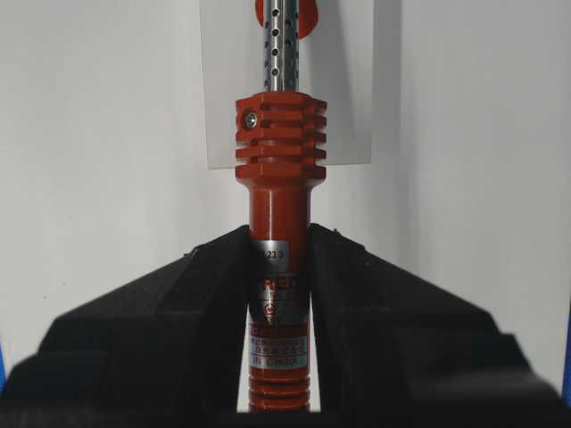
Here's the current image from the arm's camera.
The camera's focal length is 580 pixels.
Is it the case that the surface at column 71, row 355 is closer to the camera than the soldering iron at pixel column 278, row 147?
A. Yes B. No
A. Yes
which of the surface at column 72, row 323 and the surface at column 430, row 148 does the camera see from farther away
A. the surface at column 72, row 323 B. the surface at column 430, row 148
B. the surface at column 430, row 148
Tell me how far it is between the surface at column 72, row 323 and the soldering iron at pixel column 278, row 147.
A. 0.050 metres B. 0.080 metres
B. 0.080 metres
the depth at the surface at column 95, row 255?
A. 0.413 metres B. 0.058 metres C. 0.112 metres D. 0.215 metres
D. 0.215 metres
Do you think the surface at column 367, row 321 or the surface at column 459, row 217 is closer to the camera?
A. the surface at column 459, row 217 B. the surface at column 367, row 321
B. the surface at column 367, row 321
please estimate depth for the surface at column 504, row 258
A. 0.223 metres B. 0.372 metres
A. 0.223 metres
